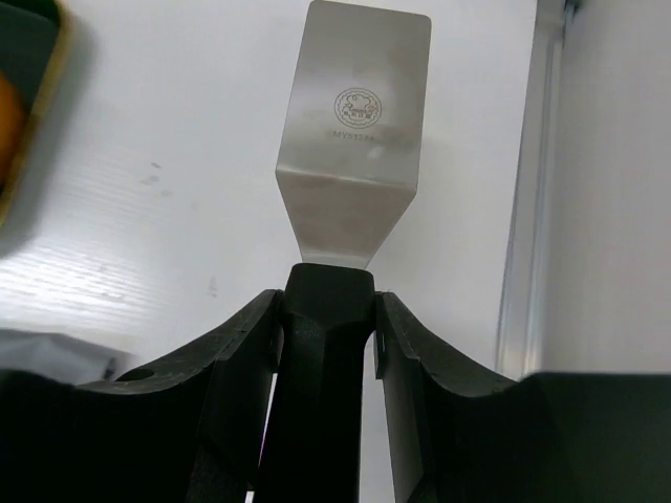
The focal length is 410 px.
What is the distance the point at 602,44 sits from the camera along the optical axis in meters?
0.419

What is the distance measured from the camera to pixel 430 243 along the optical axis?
0.344 meters

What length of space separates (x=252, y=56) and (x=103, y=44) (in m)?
0.105

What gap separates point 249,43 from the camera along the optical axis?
1.067ft

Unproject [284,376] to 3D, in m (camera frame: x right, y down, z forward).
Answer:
(-0.018, 0.037, 0.120)

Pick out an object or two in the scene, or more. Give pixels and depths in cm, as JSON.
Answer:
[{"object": "metal spatula", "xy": [350, 157], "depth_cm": 16.0}, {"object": "aluminium rail", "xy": [529, 209], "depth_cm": 38.5}]

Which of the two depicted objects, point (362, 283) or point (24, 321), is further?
point (24, 321)

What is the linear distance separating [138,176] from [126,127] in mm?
37

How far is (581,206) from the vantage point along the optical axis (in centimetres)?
39.2

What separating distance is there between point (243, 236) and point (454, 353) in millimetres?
234

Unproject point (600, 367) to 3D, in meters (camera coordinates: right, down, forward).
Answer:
(0.212, 0.099, 0.338)

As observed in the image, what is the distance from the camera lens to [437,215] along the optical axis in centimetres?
35.0

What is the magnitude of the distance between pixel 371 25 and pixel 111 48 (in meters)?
0.220

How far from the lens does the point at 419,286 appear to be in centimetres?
33.5

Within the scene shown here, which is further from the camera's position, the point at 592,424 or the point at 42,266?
the point at 42,266

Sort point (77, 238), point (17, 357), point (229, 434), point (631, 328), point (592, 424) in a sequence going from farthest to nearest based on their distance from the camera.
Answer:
point (631, 328)
point (77, 238)
point (17, 357)
point (229, 434)
point (592, 424)

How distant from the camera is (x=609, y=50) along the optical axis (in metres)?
0.408

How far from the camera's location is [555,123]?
420 mm
